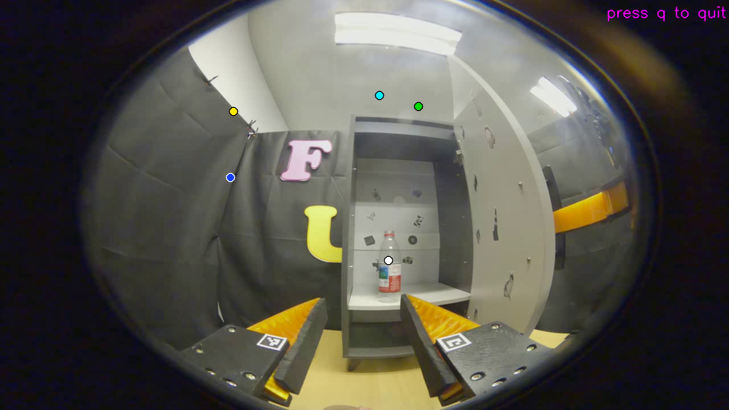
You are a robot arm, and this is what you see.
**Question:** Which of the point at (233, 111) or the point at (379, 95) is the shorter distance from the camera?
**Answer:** point at (233, 111)

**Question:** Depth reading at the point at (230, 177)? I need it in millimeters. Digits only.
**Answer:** 860

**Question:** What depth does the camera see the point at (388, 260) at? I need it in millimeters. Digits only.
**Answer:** 457

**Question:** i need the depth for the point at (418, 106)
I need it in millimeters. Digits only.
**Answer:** 1956

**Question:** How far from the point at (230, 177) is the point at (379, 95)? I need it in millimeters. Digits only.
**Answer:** 1965

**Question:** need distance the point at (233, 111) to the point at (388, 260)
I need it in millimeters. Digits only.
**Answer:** 1342

